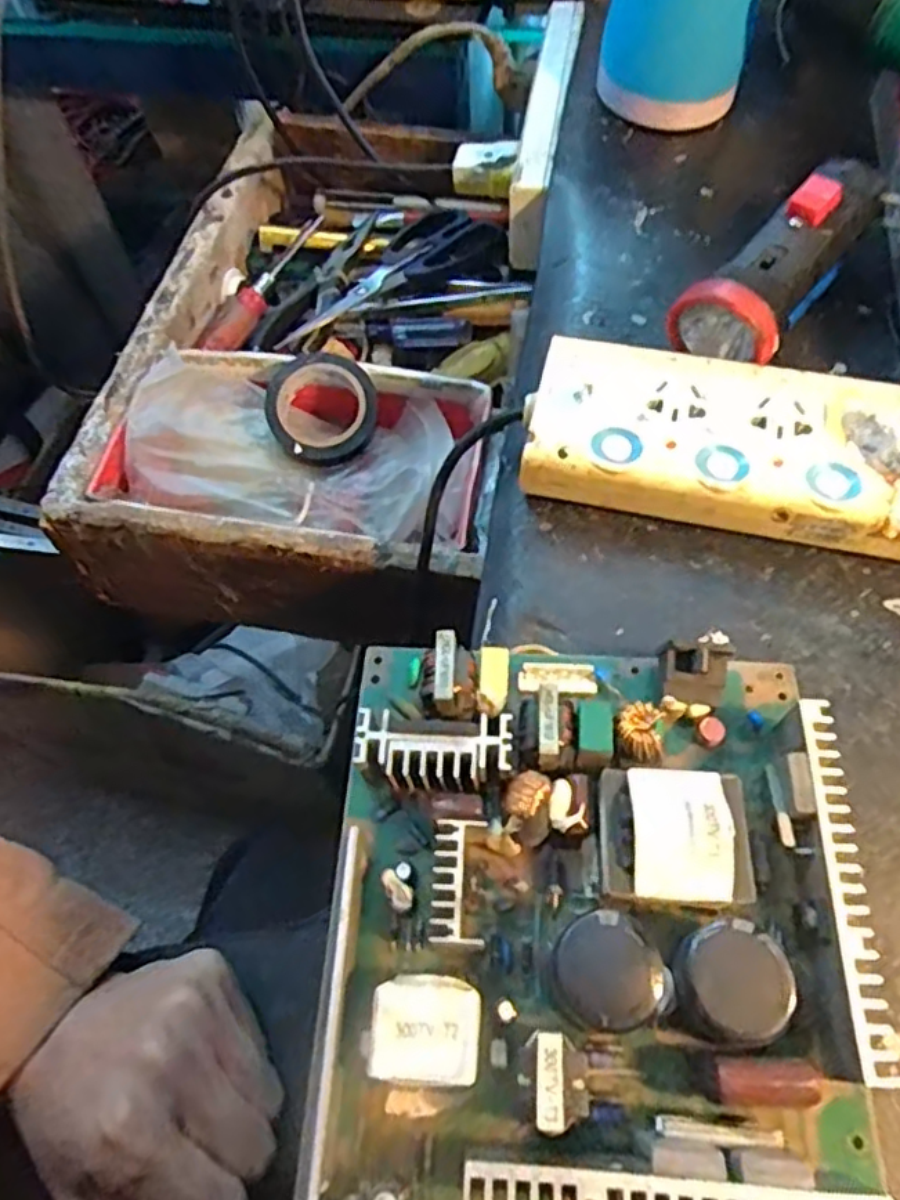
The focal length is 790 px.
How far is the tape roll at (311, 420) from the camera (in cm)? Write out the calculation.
Edges: (320, 353), (320, 467)
Physical span ≈ 6.6 cm
Apparent span = 467 - 353 = 114 px
Depth = focal length × physical span / apparent span = 790 × 6.6 / 114 = 45.7 cm
